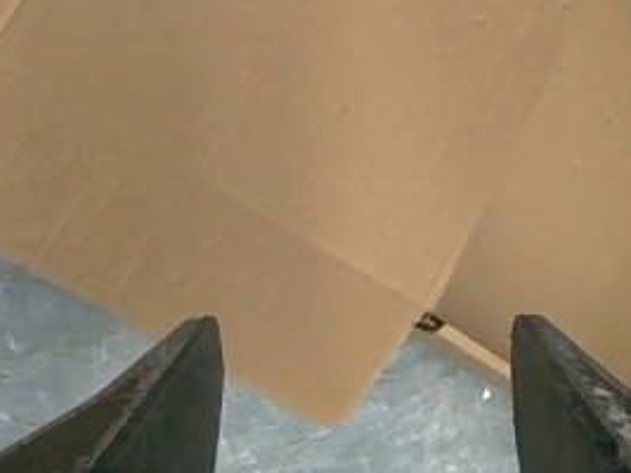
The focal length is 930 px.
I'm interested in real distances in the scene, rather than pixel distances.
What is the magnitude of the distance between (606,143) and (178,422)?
1.216 ft

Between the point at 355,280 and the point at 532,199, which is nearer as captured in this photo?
the point at 355,280

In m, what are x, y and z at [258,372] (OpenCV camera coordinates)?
(-0.019, 0.045, 0.312)

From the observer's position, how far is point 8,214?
0.978 ft

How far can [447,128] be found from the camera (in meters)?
0.320

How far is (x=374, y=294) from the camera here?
317 millimetres

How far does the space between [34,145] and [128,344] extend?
0.093m

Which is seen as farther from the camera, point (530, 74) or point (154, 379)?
point (530, 74)

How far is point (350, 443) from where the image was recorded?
399 mm

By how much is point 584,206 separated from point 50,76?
0.855 feet

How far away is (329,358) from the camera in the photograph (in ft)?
1.036

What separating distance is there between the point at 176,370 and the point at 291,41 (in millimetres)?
207

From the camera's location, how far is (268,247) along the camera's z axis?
310 mm

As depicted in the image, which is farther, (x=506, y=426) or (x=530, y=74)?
(x=506, y=426)

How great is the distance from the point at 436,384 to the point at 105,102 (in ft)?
0.658

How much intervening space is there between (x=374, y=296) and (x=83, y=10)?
5.27 inches

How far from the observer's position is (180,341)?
0.133 meters

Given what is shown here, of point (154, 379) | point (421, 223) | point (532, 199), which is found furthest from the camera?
point (532, 199)

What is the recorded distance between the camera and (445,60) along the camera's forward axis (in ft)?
1.048

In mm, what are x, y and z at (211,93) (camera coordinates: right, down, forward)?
(-34, -47, 304)

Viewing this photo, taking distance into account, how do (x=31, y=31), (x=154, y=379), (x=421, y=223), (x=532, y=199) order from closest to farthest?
(x=154, y=379) < (x=31, y=31) < (x=421, y=223) < (x=532, y=199)

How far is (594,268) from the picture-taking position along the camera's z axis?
1.461ft

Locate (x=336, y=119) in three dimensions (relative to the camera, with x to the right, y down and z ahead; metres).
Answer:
(0.007, -0.040, 0.312)
